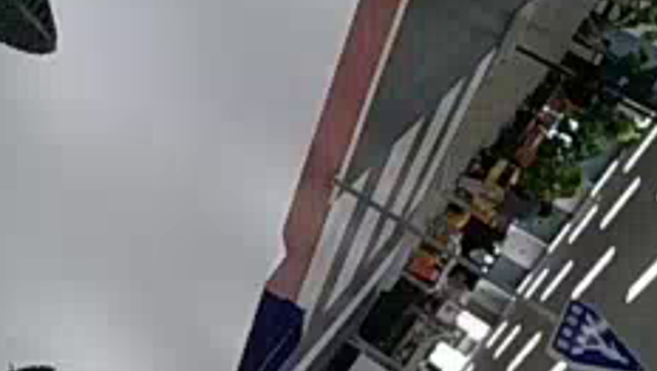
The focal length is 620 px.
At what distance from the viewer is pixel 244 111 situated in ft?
1.418

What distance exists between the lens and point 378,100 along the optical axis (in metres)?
3.880

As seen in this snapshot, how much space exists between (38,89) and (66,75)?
0.64 inches

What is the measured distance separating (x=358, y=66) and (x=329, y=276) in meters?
2.557

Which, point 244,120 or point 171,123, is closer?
point 171,123

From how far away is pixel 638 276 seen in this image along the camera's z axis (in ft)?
23.326

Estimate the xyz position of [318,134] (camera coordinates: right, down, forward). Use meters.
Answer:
(-0.058, -0.273, 3.345)

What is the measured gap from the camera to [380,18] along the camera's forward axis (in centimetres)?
319.6

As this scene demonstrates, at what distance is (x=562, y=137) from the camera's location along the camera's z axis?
10.507 m

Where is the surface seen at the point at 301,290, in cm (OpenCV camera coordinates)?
(-21.8, 83.0, 481.6)

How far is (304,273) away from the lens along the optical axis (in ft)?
15.094

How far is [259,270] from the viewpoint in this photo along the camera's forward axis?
0.654 meters

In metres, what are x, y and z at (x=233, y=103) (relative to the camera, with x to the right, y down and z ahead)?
(-0.064, -0.055, 0.411)

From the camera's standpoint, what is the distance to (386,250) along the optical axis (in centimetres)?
725.6

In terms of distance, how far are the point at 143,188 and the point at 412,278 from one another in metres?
9.149

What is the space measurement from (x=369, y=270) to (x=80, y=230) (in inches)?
267.81

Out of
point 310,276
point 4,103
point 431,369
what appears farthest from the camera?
point 431,369

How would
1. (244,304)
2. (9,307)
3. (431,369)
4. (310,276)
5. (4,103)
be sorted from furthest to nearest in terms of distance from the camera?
(431,369) > (310,276) > (244,304) > (9,307) > (4,103)

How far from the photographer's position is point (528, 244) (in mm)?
10700

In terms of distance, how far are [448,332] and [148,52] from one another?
9.418 meters

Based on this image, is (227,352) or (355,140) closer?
(227,352)

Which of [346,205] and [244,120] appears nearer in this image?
[244,120]

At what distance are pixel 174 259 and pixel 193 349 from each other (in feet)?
0.629
